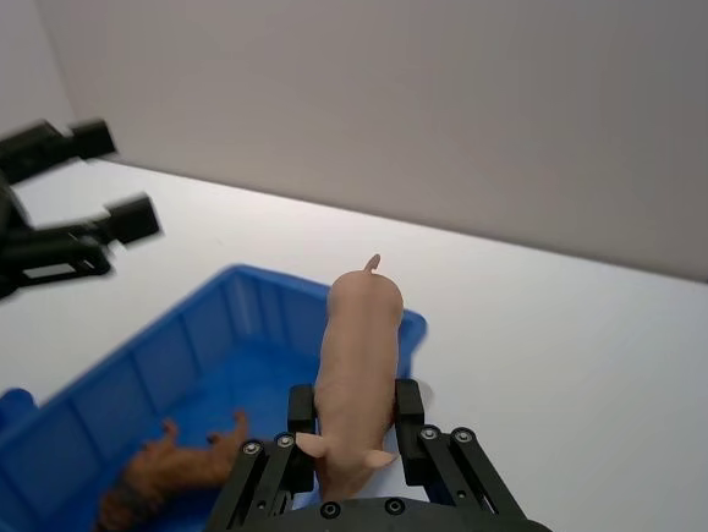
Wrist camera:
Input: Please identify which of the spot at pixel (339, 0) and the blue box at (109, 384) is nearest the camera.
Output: the blue box at (109, 384)
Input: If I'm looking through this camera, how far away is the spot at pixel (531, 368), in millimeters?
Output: about 386 millimeters
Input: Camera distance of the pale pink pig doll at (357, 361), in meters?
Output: about 0.158 meters
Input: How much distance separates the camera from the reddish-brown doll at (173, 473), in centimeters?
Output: about 28.0 centimeters
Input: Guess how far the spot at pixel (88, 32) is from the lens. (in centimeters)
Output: about 70.2 centimeters
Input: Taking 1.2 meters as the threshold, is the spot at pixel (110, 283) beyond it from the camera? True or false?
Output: false
